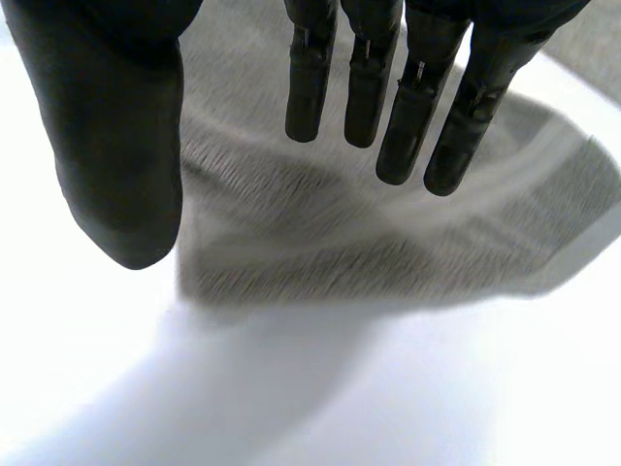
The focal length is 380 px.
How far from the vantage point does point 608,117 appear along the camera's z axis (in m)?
0.534

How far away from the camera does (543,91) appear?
1.713 ft

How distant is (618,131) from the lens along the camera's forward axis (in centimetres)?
51.6

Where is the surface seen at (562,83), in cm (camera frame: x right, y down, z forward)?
(37.8, -21.6, 56.0)

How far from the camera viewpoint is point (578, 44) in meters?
0.584

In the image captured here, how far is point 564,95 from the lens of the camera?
21.03 inches

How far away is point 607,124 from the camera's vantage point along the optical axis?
51.9 centimetres

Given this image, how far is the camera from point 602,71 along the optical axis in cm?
57.5

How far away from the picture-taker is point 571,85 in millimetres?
567

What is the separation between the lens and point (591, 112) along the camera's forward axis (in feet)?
1.737
